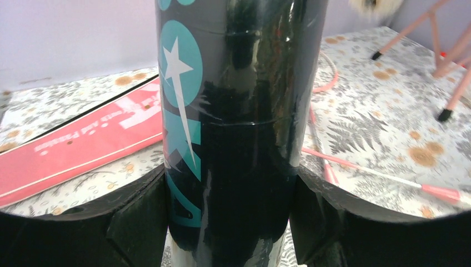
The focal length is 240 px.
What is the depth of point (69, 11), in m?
0.496
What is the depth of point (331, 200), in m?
0.088
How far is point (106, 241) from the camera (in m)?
0.070
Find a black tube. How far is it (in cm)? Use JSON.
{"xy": [239, 45], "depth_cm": 7.1}
